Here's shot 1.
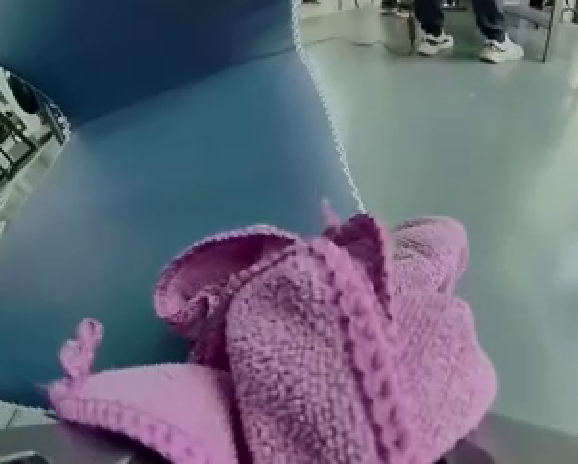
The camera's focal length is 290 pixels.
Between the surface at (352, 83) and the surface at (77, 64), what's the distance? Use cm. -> 115.8
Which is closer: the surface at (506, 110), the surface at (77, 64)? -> surface at (77, 64)
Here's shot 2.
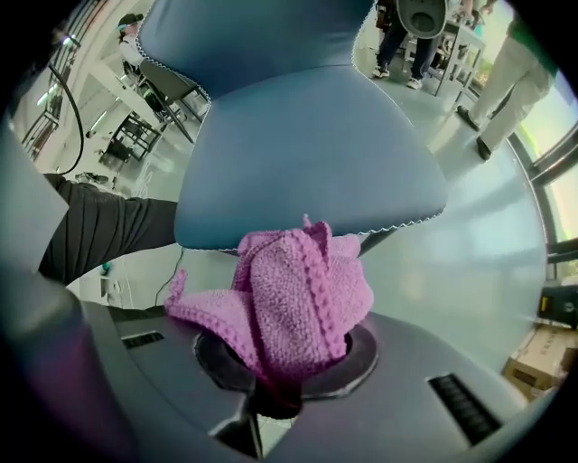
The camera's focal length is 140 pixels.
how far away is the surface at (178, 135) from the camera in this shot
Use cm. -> 124.9
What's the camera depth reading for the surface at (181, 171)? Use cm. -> 93.7
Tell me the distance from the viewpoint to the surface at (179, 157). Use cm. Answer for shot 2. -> 103.2
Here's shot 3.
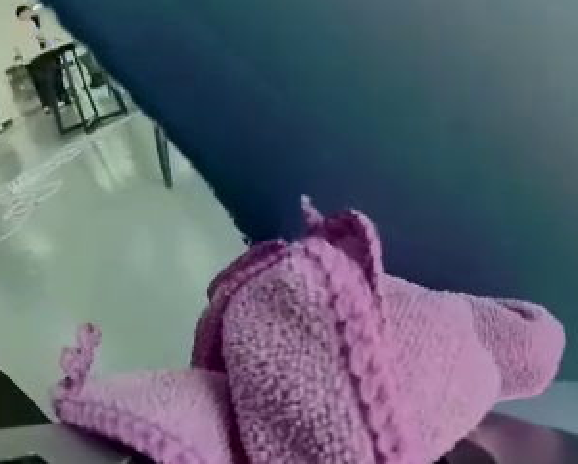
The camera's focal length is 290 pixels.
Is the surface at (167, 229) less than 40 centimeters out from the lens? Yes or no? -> no
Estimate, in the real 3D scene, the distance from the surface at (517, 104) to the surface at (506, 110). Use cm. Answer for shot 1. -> 7.9
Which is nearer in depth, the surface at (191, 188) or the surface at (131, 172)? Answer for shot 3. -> surface at (191, 188)
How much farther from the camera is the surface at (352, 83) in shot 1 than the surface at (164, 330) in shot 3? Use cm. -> 56.7
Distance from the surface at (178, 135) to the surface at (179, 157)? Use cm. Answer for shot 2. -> 66.4
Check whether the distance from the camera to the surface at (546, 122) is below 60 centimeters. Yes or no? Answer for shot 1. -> no
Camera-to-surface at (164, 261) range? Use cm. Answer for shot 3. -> 83.8
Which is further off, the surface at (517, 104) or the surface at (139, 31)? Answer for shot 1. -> surface at (517, 104)
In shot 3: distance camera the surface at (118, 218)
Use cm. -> 106.0
